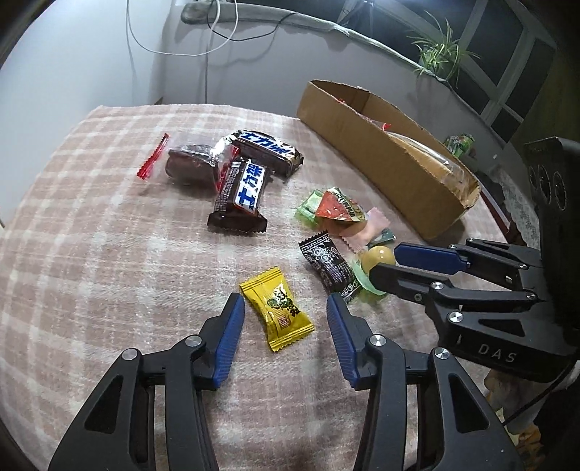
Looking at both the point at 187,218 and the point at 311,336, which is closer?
the point at 311,336

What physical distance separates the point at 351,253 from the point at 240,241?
8.5 cm

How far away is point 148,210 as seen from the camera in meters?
0.142

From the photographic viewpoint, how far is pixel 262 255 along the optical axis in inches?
5.81

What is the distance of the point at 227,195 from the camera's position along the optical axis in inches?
5.79

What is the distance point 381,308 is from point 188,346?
0.425 feet

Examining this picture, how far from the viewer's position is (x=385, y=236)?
0.610ft

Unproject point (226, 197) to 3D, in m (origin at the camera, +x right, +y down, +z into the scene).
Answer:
(-0.041, -0.030, 0.147)

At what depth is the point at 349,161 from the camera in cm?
25.4

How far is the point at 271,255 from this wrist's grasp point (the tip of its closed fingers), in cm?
3.3

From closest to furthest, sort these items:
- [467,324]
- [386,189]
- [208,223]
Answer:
[467,324]
[208,223]
[386,189]

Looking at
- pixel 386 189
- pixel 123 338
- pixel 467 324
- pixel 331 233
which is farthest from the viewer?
pixel 386 189

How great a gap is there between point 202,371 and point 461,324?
0.102 m

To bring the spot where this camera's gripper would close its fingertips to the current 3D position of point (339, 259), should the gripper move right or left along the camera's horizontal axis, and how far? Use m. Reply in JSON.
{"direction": "right", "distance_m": 0.036}

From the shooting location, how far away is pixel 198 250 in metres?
0.137

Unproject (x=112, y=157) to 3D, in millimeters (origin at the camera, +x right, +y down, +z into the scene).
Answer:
(-174, -84, 163)

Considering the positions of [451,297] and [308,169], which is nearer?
[451,297]

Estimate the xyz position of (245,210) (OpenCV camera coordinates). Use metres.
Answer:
(-0.027, -0.020, 0.145)

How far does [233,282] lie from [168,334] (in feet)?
0.166

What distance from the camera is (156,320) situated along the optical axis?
0.103 m

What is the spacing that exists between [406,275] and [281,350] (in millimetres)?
85

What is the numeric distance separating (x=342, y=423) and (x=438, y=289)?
9.3 cm

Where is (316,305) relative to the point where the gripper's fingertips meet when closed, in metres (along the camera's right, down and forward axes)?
(0.020, 0.006, 0.005)

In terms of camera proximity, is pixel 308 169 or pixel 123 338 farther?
pixel 308 169

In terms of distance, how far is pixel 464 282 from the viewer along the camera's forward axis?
19.0 centimetres

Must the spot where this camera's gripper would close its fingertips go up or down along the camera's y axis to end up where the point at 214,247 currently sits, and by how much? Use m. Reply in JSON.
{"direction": "up", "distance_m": 0.031}

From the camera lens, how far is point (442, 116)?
0.623m
